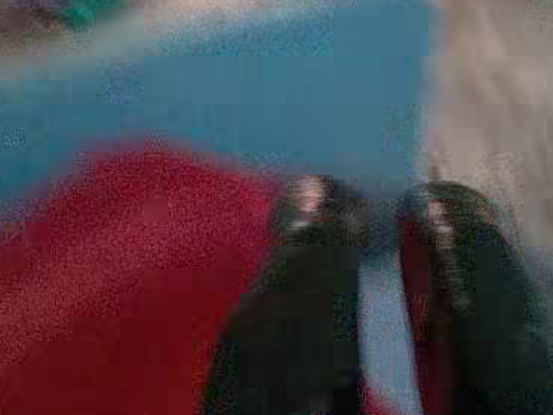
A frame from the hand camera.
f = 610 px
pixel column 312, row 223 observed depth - 8 cm
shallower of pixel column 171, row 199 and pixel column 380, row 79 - pixel column 171, row 199
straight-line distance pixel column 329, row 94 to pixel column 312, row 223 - 29 cm
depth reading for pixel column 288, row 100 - 35 cm
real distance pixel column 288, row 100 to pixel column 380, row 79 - 6 cm
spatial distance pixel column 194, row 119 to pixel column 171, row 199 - 7 cm
